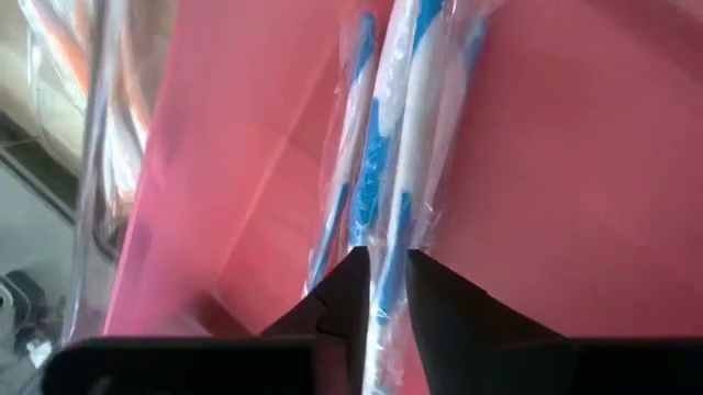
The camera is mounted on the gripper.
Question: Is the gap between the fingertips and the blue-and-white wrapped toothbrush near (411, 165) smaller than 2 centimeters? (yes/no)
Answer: No.

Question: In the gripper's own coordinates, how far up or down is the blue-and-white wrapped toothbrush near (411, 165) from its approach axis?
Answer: Up: 2.7 centimeters.

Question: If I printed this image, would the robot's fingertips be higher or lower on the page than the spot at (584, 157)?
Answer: Lower.

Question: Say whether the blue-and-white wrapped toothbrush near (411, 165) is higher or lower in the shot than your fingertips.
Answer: Higher.

